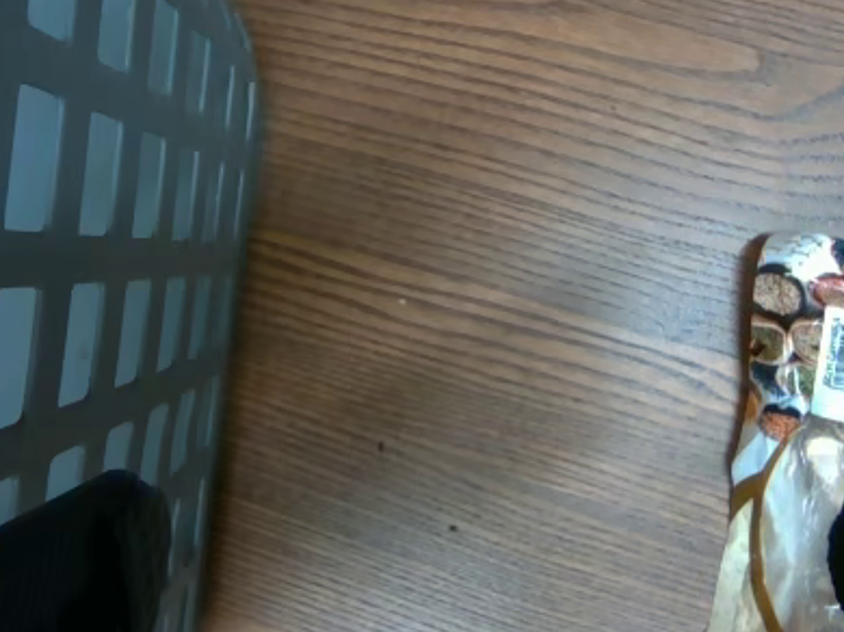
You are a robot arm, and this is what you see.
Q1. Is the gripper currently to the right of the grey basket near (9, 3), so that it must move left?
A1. yes

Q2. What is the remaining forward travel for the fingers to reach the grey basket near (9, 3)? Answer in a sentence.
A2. The forward offset of the grey basket near (9, 3) from the gripper's fingertips along the gripper's axis is 5.6cm.

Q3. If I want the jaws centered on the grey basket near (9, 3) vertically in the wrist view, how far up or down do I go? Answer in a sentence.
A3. In the gripper's frame, the grey basket near (9, 3) sits relative to its pointing line, up or down, at 6.0cm up.

